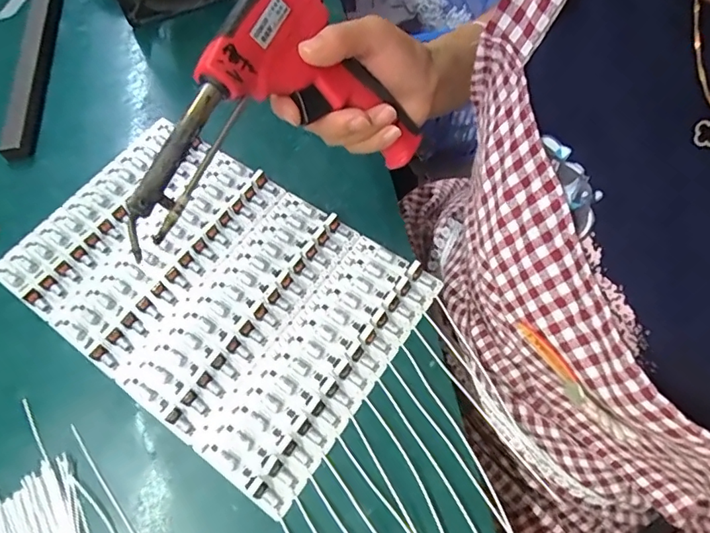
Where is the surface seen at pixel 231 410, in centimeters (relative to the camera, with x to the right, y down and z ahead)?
(-8.4, 9.7, 34.8)

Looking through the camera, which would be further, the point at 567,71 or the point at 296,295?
the point at 296,295

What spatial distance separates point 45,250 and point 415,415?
0.314m

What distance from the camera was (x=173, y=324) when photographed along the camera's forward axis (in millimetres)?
379

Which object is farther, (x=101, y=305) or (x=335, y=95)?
(x=101, y=305)

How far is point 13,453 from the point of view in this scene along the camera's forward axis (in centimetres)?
34.3

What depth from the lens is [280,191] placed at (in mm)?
428

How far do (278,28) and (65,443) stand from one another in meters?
0.300

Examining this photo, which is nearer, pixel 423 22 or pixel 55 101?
pixel 55 101

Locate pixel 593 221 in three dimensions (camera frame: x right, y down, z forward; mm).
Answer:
(111, -21, 243)

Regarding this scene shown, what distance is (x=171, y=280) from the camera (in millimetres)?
389

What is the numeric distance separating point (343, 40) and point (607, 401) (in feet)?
0.804

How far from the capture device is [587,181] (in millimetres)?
246

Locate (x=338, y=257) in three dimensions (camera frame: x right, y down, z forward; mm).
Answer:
(-13, -7, 398)

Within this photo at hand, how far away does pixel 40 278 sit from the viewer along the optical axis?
39.2 cm

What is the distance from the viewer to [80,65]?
520 mm

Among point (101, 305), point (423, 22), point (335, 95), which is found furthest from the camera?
point (423, 22)

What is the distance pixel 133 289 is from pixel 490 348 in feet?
0.881

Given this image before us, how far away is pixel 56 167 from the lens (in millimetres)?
456

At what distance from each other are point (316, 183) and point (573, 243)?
0.241m

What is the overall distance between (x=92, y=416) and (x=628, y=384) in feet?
1.070

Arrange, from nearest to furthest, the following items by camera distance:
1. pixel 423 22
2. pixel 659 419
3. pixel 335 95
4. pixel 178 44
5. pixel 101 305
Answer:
pixel 659 419 → pixel 335 95 → pixel 101 305 → pixel 178 44 → pixel 423 22

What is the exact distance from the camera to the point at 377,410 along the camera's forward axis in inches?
13.68
